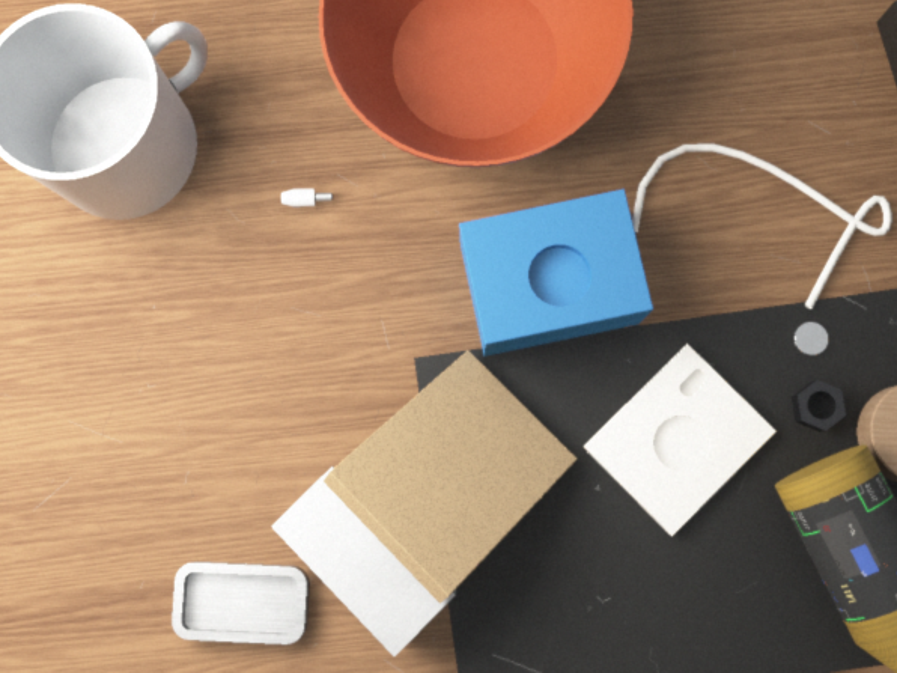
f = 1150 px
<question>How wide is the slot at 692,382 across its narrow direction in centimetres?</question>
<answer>1</answer>
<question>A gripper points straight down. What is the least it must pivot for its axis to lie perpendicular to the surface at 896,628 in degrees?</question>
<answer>24</answer>
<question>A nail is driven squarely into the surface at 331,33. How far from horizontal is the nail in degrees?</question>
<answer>16</answer>
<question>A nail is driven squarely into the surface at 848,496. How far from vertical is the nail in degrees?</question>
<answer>4</answer>
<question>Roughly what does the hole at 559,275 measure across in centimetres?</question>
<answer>3</answer>
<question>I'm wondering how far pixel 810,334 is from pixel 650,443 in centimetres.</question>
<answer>12</answer>
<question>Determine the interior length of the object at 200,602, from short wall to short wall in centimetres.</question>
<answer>7</answer>
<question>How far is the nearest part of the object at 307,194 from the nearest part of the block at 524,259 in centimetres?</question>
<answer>8</answer>
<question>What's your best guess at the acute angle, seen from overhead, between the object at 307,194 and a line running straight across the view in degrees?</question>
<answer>1</answer>
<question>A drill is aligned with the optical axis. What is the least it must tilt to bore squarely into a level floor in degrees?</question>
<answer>8</answer>
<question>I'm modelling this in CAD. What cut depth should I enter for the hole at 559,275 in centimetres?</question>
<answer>1</answer>
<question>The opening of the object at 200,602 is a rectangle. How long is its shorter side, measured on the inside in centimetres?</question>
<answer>3</answer>
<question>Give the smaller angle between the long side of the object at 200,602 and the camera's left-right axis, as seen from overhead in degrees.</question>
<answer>2</answer>
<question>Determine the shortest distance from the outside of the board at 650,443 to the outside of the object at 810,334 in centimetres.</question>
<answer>5</answer>
